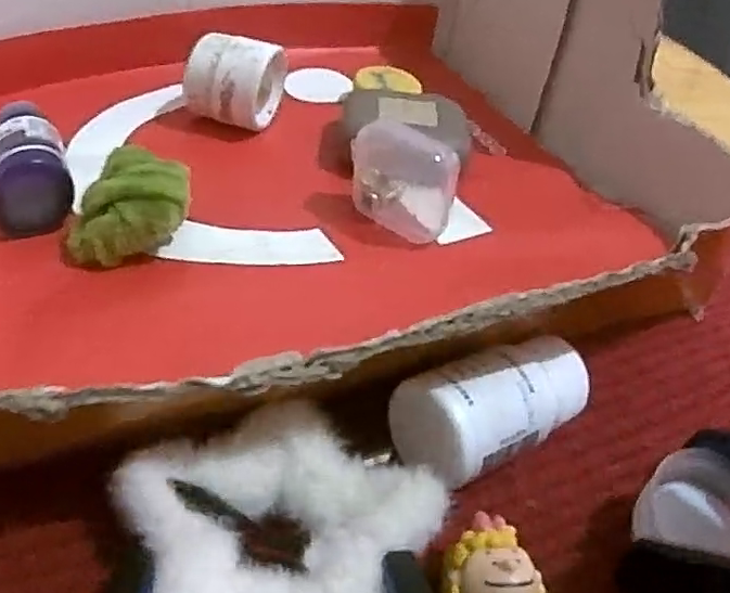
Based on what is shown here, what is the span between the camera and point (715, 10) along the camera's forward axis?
0.846 meters

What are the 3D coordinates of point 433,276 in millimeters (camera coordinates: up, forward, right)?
(6, 198, 20)

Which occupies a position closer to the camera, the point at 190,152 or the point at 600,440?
the point at 600,440

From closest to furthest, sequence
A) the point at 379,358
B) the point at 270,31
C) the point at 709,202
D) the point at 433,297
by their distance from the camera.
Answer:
the point at 379,358 < the point at 433,297 < the point at 709,202 < the point at 270,31

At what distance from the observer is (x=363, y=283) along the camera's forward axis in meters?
0.190

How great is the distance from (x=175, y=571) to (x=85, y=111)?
0.691 ft

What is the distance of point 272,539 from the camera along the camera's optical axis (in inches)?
4.92

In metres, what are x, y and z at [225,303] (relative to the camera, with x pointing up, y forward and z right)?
(-0.001, 0.175, -0.037)

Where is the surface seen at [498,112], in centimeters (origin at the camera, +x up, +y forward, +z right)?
(8.8, 30.2, 6.4)

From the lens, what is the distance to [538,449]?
0.165m

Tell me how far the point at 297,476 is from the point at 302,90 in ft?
0.680

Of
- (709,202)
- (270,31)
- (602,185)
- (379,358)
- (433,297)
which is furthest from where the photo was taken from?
(270,31)

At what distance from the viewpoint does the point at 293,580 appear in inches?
4.20

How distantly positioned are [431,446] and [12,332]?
11.0 cm

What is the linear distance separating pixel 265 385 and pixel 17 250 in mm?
116

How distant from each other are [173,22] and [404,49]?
0.396ft

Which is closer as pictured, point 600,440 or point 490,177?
point 600,440

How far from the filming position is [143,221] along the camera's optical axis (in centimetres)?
17.6

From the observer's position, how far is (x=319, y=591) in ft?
0.343

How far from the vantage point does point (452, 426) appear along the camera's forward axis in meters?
0.135

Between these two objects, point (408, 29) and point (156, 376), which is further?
point (408, 29)

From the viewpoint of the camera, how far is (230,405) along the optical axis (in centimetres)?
13.0
